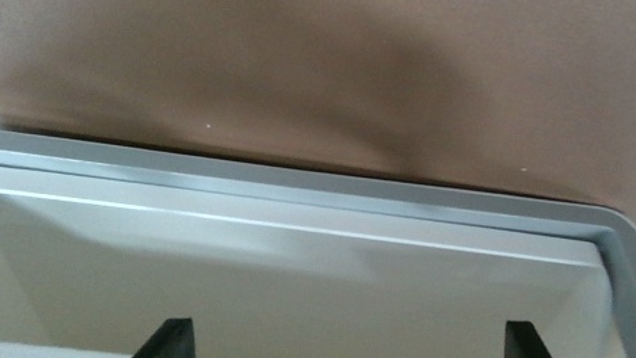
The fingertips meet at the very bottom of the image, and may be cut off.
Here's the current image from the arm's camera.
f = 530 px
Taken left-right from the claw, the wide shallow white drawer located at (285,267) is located 3cm left.
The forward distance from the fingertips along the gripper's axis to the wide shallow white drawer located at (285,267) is 5cm.
